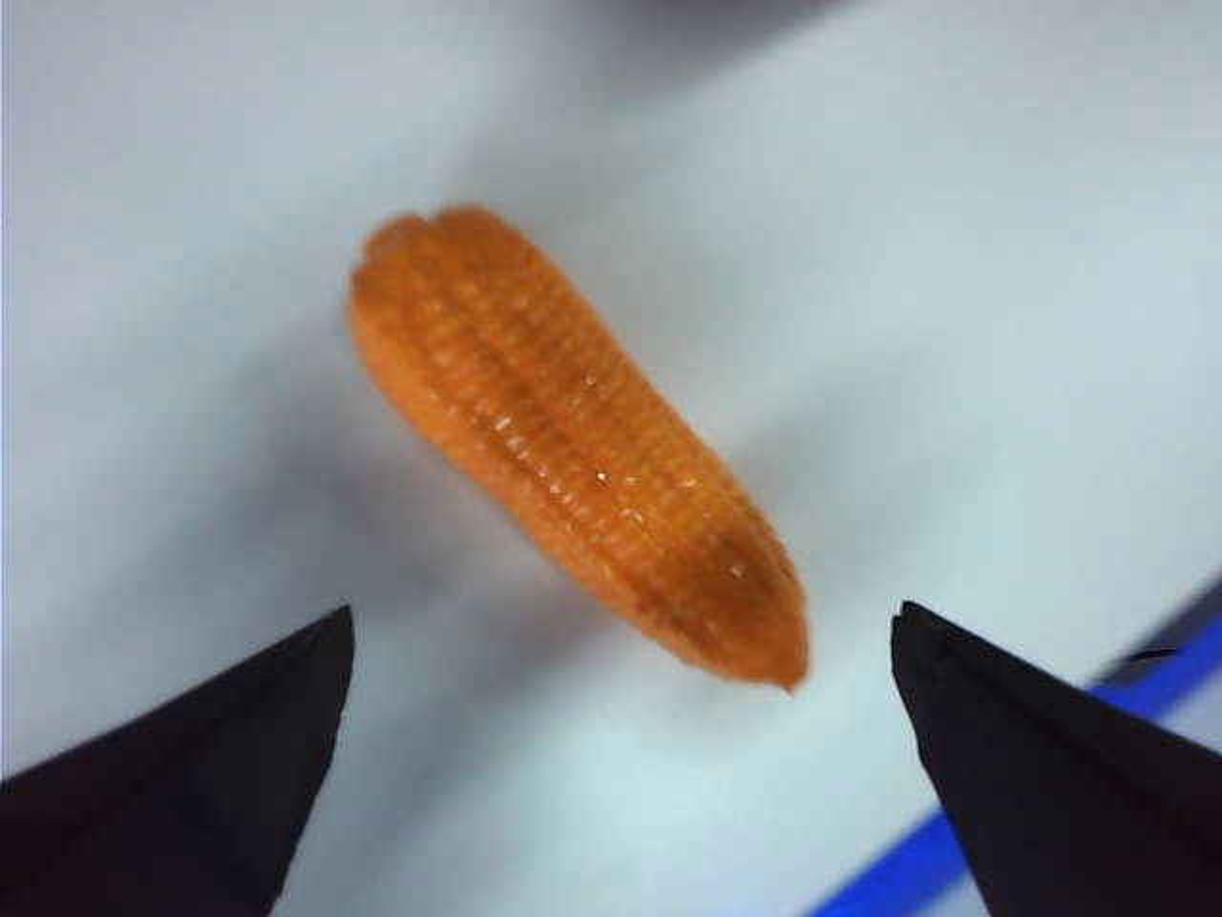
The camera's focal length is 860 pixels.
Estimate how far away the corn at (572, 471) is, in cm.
19.4
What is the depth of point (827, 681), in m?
0.231
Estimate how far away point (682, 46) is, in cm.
24.0
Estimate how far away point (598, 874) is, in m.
0.221
